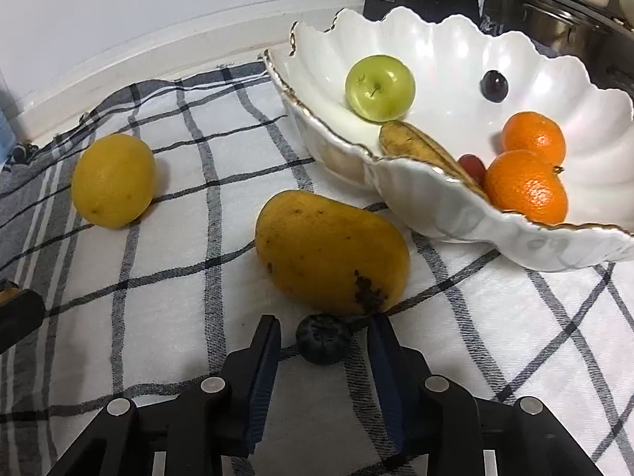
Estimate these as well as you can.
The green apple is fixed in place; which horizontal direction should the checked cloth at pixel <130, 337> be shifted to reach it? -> right
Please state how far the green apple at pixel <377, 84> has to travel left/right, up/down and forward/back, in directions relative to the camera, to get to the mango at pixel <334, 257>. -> 31 millimeters to the left, then 107 millimeters down, then 76 millimeters back
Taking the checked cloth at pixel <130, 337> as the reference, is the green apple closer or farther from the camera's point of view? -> farther
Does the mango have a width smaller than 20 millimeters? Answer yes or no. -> no
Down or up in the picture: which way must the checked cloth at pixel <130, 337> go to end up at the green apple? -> up
